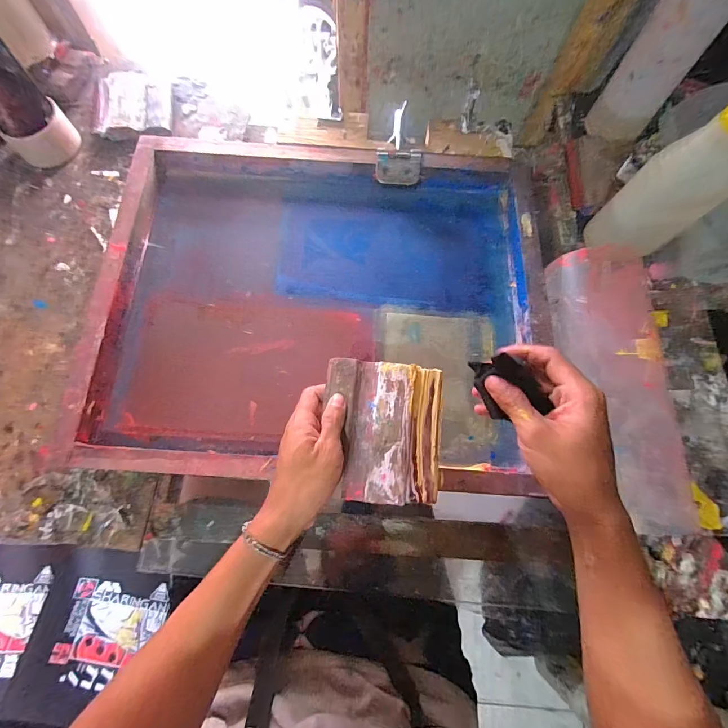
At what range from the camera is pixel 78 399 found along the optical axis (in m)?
0.406

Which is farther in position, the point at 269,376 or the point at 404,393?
the point at 269,376

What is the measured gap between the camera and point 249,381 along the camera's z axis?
45.5cm

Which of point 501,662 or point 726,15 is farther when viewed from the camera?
point 501,662

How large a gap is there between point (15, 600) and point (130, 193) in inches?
43.02

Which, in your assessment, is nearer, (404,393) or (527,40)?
(404,393)

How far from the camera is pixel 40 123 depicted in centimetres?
52.3

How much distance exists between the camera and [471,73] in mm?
601

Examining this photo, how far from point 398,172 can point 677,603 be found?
59.9 cm

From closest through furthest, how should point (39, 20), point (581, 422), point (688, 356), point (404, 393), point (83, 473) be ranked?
1. point (581, 422)
2. point (404, 393)
3. point (83, 473)
4. point (688, 356)
5. point (39, 20)

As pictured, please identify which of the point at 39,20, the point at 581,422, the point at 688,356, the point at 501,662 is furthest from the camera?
the point at 501,662

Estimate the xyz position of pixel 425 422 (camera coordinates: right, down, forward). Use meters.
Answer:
(0.058, 0.056, 0.357)

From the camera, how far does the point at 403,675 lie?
395 mm

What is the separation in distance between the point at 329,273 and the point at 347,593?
40.1 centimetres

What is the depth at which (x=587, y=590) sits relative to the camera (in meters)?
0.283

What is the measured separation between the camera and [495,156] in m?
0.530

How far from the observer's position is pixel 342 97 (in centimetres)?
68.0

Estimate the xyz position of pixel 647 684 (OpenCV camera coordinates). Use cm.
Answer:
(19.5, 22.1, 25.7)

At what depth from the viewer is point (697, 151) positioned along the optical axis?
1.224ft

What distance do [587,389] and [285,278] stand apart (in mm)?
375

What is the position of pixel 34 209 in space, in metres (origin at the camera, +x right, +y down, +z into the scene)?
(-0.456, -0.213, 0.517)

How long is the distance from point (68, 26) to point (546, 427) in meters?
0.870

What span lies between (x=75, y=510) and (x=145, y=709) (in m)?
0.250
